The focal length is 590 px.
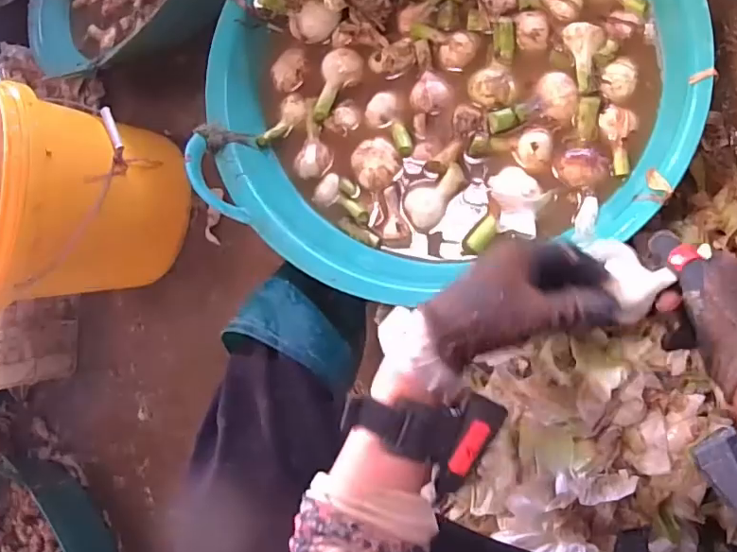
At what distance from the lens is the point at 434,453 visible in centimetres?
36.5

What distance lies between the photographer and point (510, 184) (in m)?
0.561

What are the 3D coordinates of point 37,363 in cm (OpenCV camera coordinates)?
(-63.8, 14.7, 96.9)

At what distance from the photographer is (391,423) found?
1.129 ft

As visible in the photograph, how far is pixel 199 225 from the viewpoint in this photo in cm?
87.9

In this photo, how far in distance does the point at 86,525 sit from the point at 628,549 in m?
1.023

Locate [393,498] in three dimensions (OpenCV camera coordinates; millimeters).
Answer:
(12, 133, 335)

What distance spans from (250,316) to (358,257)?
0.127m

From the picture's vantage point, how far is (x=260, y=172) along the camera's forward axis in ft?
2.156

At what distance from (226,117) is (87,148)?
0.201m

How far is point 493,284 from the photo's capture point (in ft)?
1.167

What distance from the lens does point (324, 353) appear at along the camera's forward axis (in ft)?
1.826

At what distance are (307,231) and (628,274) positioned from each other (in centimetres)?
33.8

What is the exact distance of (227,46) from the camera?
0.670 m

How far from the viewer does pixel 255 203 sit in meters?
0.617

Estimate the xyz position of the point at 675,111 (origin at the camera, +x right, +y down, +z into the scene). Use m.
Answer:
(0.274, -0.158, 0.470)
